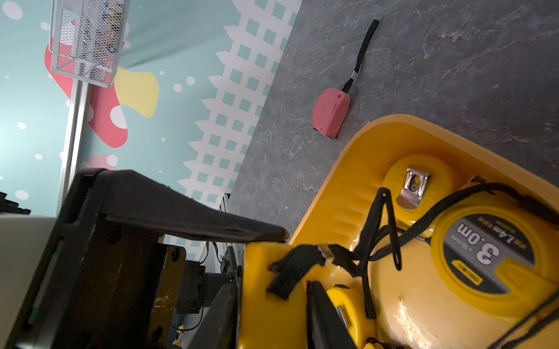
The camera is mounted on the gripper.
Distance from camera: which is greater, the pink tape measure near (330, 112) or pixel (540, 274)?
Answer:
pink tape measure near (330, 112)
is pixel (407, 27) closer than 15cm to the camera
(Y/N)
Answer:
N
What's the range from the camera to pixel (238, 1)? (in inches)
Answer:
21.8
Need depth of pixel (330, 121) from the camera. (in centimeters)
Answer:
32.6
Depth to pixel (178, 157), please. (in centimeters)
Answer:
67.1
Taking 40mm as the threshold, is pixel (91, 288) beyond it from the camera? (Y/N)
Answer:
Y
